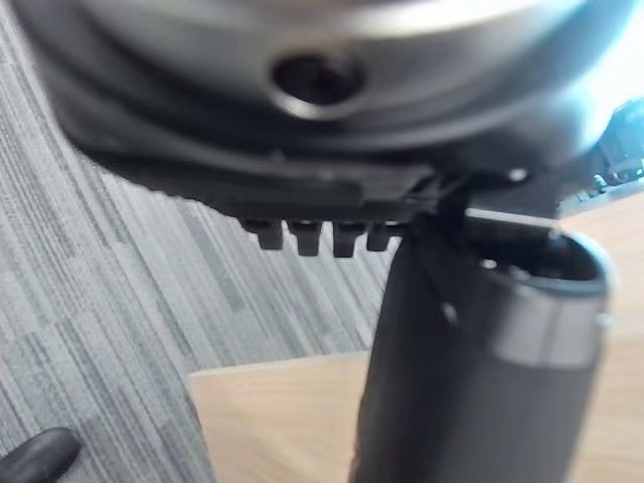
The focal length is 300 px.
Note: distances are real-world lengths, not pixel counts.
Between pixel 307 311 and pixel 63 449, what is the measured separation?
485 millimetres

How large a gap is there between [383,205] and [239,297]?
0.64 metres

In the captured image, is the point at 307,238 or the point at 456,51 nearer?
the point at 456,51

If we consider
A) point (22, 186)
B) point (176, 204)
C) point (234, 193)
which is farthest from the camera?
point (176, 204)

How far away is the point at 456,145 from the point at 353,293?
32.70 inches

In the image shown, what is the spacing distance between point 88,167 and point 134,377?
388 millimetres

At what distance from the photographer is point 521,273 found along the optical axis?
5.2 centimetres

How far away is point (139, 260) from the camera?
0.56m

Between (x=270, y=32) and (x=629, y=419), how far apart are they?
0.14 meters

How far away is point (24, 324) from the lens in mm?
439

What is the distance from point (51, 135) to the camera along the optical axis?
0.52 m

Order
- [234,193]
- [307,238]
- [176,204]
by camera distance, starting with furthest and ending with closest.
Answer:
[176,204]
[307,238]
[234,193]

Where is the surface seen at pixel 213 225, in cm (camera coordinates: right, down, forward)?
(-27.1, -7.7, 66.6)

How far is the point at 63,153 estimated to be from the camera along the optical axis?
1.715ft

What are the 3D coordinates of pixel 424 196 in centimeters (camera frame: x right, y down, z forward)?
(1.9, -1.3, 6.2)

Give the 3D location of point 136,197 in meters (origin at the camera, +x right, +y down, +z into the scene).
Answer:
(-0.388, -0.123, 0.581)

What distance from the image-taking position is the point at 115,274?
527mm

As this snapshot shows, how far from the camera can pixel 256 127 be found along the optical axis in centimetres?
4.8

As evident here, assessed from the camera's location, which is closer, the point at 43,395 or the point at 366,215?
the point at 366,215

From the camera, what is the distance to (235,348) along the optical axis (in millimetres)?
623

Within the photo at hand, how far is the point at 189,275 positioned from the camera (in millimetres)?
605

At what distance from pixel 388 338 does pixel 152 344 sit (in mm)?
596

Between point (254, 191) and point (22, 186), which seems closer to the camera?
point (254, 191)
